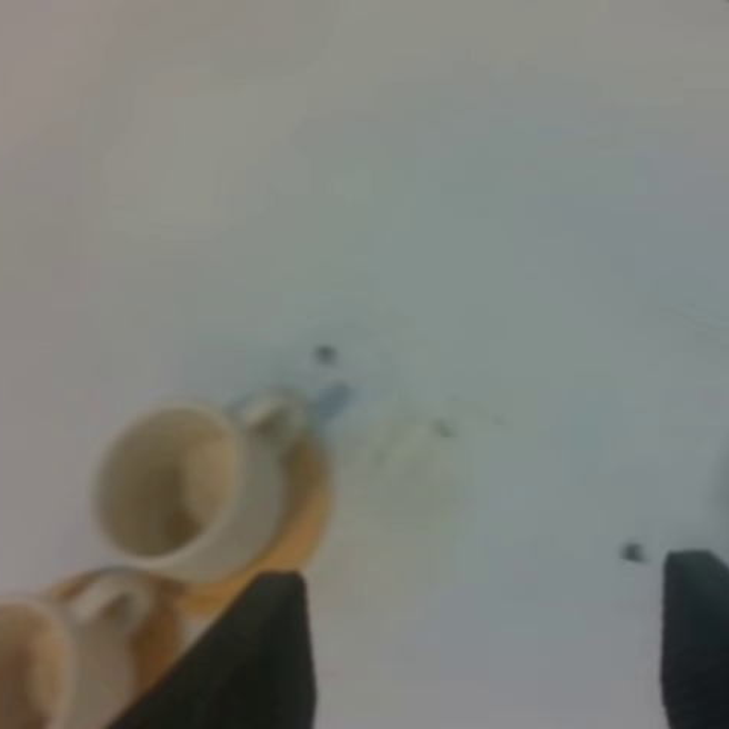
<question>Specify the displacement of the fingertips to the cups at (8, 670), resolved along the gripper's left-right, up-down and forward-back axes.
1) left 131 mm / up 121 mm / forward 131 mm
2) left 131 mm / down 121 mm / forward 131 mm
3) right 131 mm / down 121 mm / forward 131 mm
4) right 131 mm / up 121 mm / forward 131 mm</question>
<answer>2)</answer>
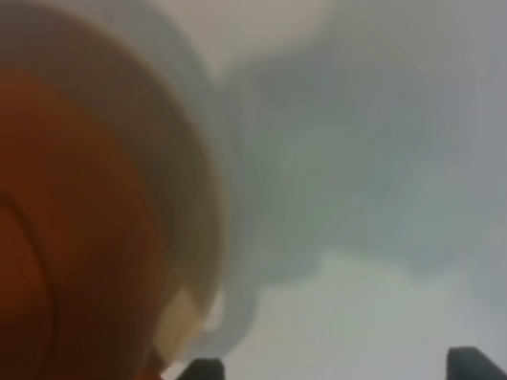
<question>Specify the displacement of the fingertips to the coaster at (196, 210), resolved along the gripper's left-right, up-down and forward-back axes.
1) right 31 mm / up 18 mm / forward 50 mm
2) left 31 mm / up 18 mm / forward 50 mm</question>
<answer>2)</answer>
